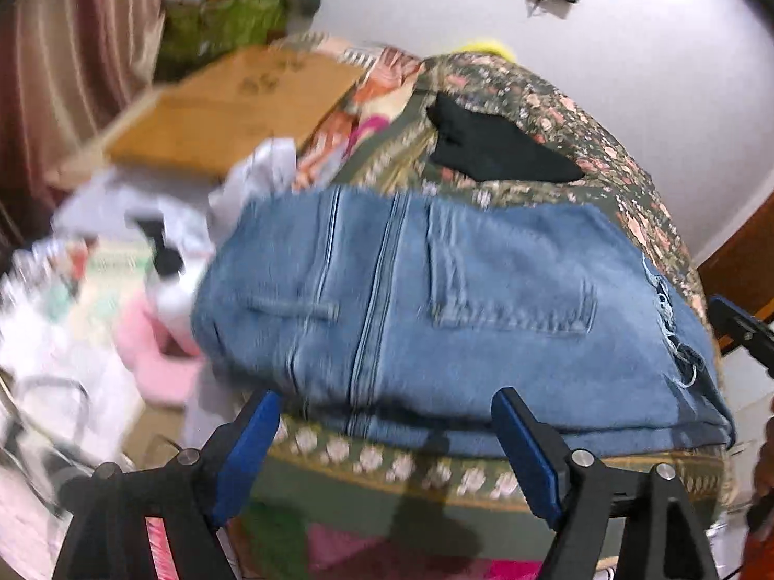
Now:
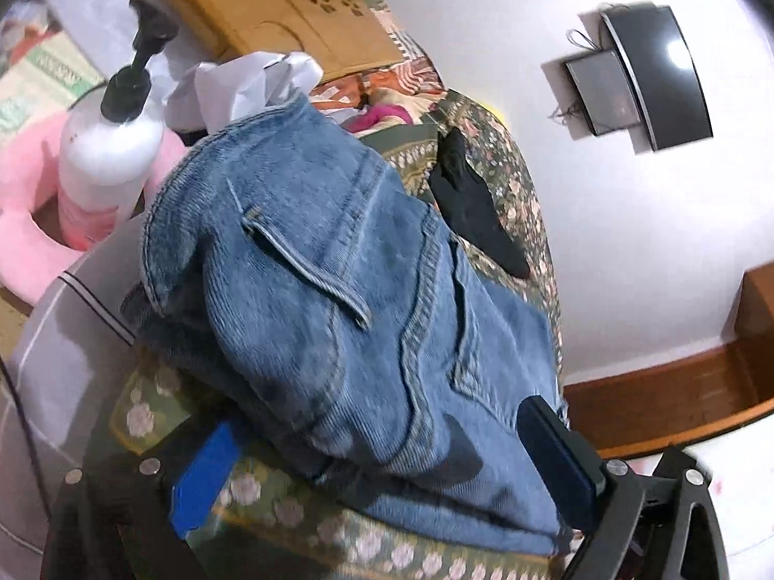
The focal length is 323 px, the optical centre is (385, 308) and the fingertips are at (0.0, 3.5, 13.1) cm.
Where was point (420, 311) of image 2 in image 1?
[381, 287]
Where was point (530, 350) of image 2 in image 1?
[577, 247]
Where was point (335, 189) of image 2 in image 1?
[304, 241]
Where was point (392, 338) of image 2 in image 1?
[358, 317]
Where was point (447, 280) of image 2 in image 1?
[415, 247]
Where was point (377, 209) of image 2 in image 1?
[346, 228]
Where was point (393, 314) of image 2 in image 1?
[362, 299]
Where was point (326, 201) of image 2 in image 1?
[299, 253]
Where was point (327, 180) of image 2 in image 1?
[296, 240]
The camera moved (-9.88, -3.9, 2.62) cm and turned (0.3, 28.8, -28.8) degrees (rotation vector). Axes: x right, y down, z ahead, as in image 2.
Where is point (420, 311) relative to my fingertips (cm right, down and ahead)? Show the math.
Same point in image 1: (381, 287)
Lens distortion: small
Without the rotation = (381, 287) rotated by (-0.3, -28.8, 28.8) degrees = (223, 242)
Disparity in x = 223 - 420 = -197 px
Pixels from centre = 223 - 385 = -162 px
Depth = (focal length * move right - pixels from centre * move ahead) / disparity = (323 * (-9.88) - (-162) * 2.62) / (-197) = (-3191.24 - (-424.44)) / (-197) = -2766.8 / (-197) = 14.0 cm
Right of the camera = (x - centre x) * depth / focal length = (420 - 385) * 14.0 / 323 = 1.5 cm
Down from the camera = (y - centre y) * depth / focal length = (311 - 308) * 14.0 / 323 = 0.1 cm
From the fingertips = (right, down, depth) - fingertips = (1.5, 0.1, 14.0) - (0.0, 3.5, 13.1) = (1.5, -3.4, 0.9) cm
If I closed now, would that point be between the fingertips? no
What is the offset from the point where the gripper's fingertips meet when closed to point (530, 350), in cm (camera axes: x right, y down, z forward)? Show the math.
Same point in image 1: (577, 247)
Lens distortion: too large to triangulate
Estimated depth: about 27.4 cm
Right of the camera: about 13.4 cm
Down from the camera: about 3.9 cm
From the fingertips = (right, down, depth) - fingertips = (13.4, 3.9, 27.4) - (0.0, 3.5, 13.1) = (13.4, 0.4, 14.3) cm
If I closed now, would that point be between the fingertips? no
